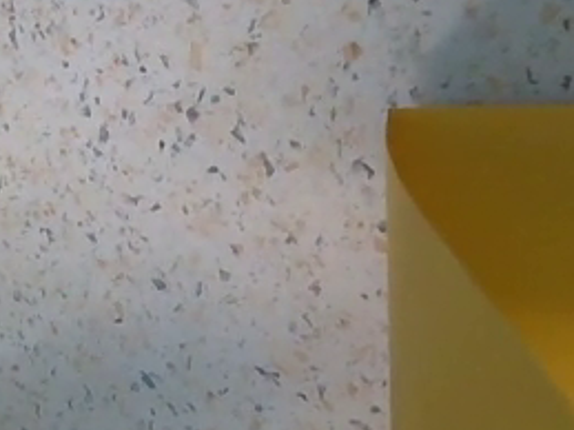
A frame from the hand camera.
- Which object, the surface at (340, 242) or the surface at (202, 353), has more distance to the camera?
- The surface at (202, 353).
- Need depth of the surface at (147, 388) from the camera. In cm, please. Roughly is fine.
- 21 cm.
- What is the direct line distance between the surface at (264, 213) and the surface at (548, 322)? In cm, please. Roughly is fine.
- 6 cm.
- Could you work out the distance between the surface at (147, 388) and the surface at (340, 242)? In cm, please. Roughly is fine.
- 7 cm.
